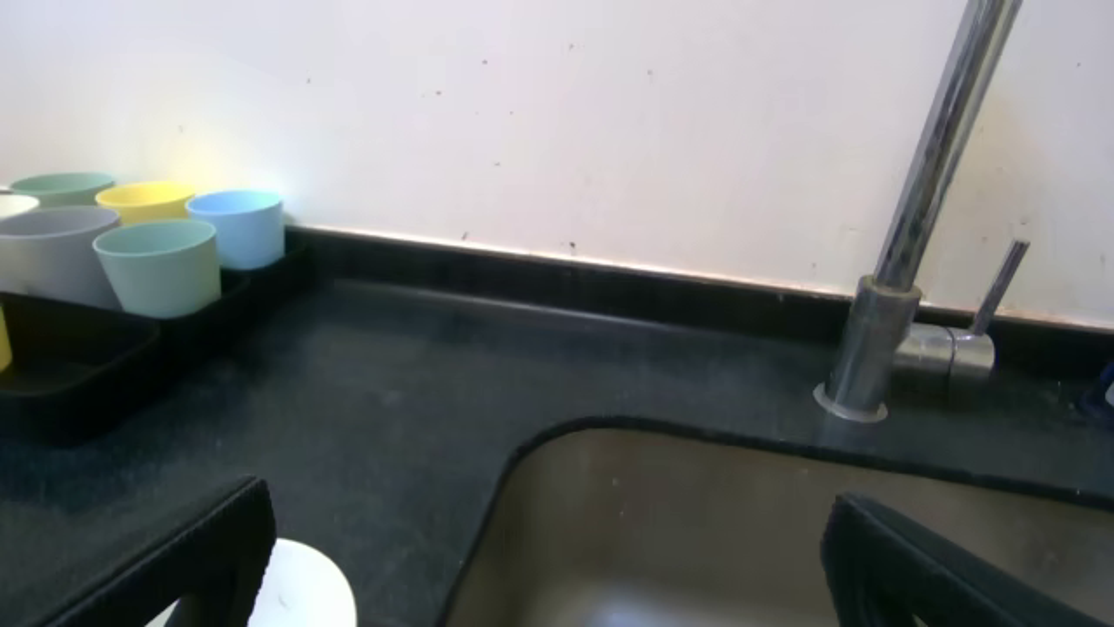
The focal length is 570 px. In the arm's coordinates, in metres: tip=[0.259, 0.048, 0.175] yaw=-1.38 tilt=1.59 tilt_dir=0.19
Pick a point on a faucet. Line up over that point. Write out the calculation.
Faucet: pixel (905, 229)
Spot straight below the gripper: below the picture
Gap right in the picture: about 0.206 m
Gap up in the picture: about 0.253 m
Picture right, in the arm's axes = (cos(yaw), sin(yaw)) = (cos(-1.38), sin(-1.38)) = (0.190, -0.982)
Picture up, in the arm's axes = (-sin(yaw), cos(yaw)) = (0.982, 0.190)
Move = gap right * picture right + gap up * picture up = 0.206 * (0.190, -0.982) + 0.253 * (0.982, 0.190) = (0.288, -0.154) m
Target = tip + move = (0.259, 0.048) + (0.288, -0.154) = (0.547, -0.106) m
Distance to move = sqrt(0.288^2 + (-0.154)^2) = 0.327 m
Lined up to begin with (within 0.02 m)? 0.327 >= 0.02, so no
